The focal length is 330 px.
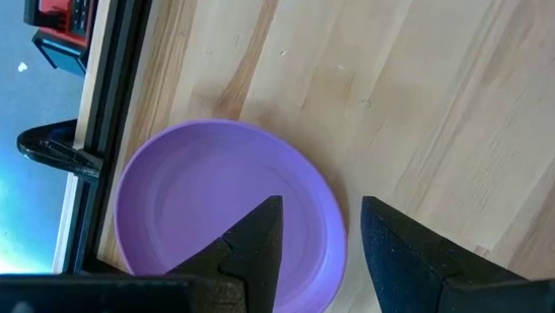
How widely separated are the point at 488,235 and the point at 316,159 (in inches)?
5.70

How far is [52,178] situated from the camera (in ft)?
4.441

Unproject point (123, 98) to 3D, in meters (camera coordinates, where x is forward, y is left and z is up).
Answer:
(0.281, 0.129, 0.049)

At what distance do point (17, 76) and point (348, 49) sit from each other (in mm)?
1484

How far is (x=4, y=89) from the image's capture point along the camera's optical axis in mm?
1310

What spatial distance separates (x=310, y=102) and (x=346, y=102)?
1.06 inches

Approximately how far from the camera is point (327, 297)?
0.263m

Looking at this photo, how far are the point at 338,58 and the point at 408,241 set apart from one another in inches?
7.45

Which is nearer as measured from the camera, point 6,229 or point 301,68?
point 301,68

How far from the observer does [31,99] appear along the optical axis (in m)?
1.286

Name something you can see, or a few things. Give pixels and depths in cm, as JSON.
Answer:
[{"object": "purple plate", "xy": [224, 217], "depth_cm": 29.1}]

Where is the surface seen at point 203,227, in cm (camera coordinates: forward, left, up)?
(29.9, 6.6, -6.3)

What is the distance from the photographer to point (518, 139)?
221 millimetres

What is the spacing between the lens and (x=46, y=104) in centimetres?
127.4

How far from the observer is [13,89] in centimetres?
129.9

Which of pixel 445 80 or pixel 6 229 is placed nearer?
pixel 445 80

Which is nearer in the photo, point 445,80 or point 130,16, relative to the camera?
point 445,80

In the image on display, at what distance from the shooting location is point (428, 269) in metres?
0.062
